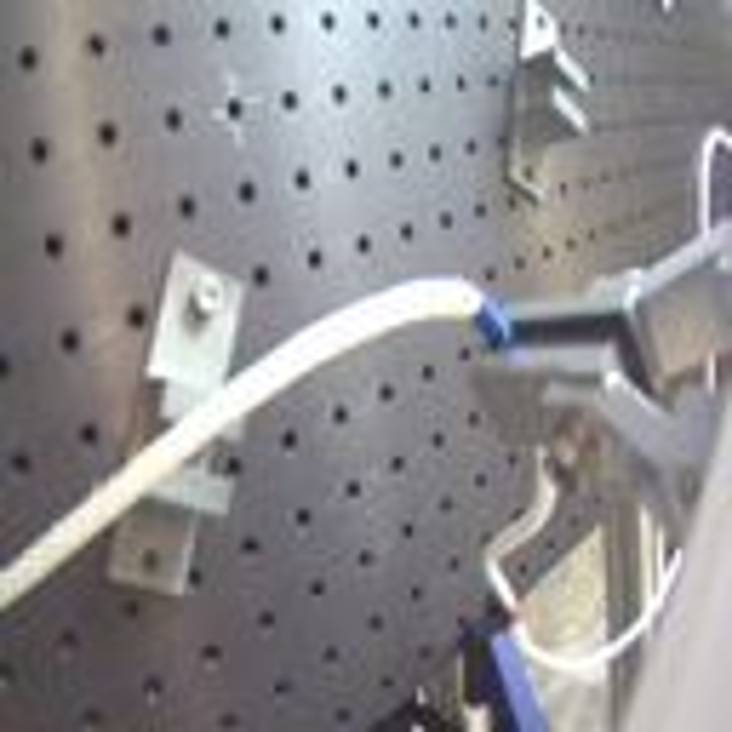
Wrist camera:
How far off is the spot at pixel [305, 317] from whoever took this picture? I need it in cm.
23.5 cm.
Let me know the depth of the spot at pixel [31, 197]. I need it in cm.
17.2 cm.
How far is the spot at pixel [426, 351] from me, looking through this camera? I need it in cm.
27.2 cm.
